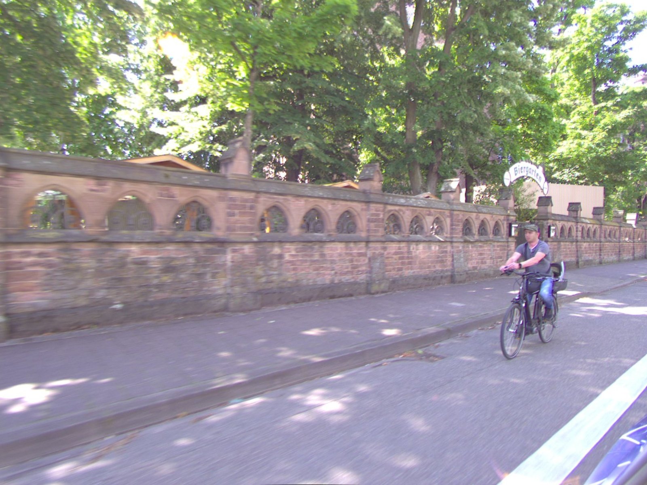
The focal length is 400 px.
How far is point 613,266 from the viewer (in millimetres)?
18787

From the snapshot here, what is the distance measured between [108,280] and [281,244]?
9.78ft

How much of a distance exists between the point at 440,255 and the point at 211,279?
673 cm

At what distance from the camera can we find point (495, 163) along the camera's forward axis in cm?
2012

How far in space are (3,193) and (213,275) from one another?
2.94 meters

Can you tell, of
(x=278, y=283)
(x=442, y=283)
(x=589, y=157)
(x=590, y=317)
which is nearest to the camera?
(x=278, y=283)

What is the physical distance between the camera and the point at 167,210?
239 inches

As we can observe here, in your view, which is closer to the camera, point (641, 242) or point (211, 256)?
point (211, 256)

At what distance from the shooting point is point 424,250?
10459 mm

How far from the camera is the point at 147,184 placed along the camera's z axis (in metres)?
5.84

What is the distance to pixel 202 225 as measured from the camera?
6611 mm

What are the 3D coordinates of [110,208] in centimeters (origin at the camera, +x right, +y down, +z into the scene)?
(-301, -47, 558)

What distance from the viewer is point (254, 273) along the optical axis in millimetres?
6945

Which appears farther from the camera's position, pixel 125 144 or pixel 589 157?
pixel 589 157

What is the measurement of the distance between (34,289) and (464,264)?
33.2 feet

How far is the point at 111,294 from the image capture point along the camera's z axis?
5.49 metres

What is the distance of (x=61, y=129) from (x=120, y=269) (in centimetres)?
441

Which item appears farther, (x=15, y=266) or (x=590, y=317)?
(x=590, y=317)

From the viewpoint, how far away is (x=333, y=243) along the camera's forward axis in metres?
8.33

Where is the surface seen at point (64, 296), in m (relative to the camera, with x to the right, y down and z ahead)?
(-3.37, 0.68, 5.14)

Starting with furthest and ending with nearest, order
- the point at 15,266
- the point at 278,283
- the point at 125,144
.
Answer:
the point at 125,144 > the point at 278,283 > the point at 15,266

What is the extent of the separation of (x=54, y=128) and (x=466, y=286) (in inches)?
401

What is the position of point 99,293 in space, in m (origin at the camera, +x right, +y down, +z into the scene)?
(-3.05, 0.67, 5.40)
